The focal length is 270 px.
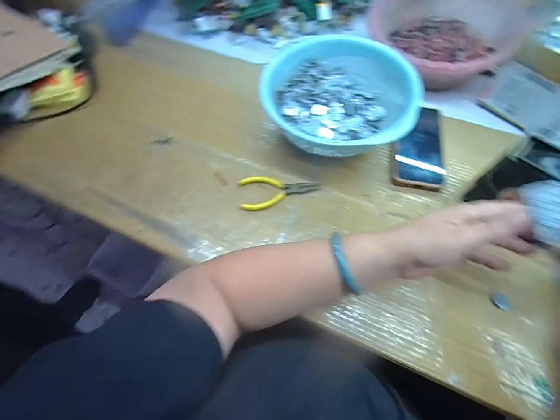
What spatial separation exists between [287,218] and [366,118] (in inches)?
8.17

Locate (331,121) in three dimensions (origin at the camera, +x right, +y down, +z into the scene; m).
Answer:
(0.081, -0.138, 0.422)

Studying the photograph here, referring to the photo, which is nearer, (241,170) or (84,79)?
(241,170)

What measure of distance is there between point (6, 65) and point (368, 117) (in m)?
0.670

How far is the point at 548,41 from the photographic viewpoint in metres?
0.421

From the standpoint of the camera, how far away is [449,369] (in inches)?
12.42

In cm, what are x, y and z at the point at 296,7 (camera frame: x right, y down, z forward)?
(3.7, -44.4, 59.4)

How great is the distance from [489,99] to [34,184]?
783 mm

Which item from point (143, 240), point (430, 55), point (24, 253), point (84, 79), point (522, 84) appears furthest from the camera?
point (24, 253)

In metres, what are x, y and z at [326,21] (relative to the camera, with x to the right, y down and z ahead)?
(0.101, -0.408, 0.586)

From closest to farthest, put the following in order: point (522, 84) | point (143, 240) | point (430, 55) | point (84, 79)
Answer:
point (143, 240) → point (522, 84) → point (430, 55) → point (84, 79)

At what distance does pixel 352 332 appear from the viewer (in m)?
0.330

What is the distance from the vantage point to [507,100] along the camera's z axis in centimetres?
45.9

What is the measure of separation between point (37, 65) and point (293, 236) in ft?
1.778

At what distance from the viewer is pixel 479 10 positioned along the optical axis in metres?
0.631

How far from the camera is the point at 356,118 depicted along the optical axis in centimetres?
43.2

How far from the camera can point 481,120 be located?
499 millimetres

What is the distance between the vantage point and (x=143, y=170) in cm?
44.6

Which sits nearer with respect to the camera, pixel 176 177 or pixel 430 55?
pixel 176 177

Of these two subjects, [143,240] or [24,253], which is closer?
[143,240]

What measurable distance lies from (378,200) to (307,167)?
120mm

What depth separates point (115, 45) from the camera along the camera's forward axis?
0.572 metres

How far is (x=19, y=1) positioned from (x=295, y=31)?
620mm
